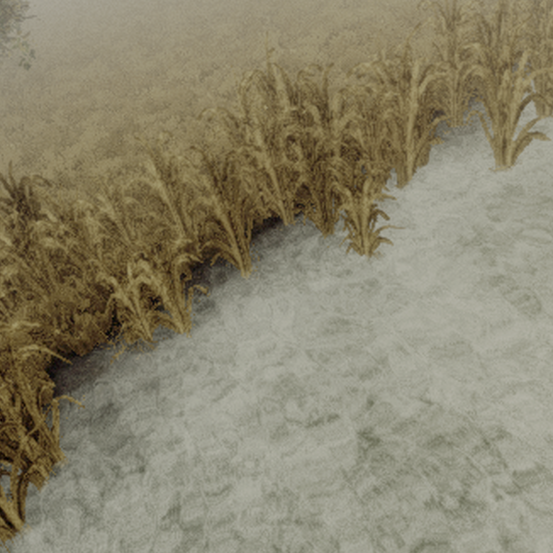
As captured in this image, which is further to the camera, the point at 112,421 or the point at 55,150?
the point at 55,150

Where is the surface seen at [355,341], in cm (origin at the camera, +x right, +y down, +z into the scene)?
(75, 58, 549)

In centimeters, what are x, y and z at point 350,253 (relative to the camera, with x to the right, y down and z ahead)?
(84, -31, 641)

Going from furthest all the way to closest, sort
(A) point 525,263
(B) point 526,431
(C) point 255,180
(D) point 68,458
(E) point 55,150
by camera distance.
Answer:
(E) point 55,150, (C) point 255,180, (A) point 525,263, (D) point 68,458, (B) point 526,431

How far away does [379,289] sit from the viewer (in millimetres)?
5907

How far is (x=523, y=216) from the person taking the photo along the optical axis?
6.32 m

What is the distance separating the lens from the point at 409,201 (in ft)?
22.8

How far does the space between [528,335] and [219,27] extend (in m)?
13.4

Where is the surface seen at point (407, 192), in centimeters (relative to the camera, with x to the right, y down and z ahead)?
(169, -114, 709)

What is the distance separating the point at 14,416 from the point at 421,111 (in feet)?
17.6

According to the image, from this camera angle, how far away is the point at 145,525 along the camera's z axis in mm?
4534

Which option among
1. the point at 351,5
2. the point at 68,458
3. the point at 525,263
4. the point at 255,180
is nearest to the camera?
the point at 68,458

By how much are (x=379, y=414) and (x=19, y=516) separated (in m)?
2.99

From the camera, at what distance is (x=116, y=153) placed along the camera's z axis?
977cm

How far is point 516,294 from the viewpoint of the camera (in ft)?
18.2

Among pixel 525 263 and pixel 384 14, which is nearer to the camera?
pixel 525 263

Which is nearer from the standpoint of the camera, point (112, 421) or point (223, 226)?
point (112, 421)

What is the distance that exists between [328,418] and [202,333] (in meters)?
1.69

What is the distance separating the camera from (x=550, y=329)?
5163 millimetres

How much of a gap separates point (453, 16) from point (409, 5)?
14.0 ft

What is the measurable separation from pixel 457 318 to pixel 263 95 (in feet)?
11.4

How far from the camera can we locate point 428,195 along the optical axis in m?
6.93

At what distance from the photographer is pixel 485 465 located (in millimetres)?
4409
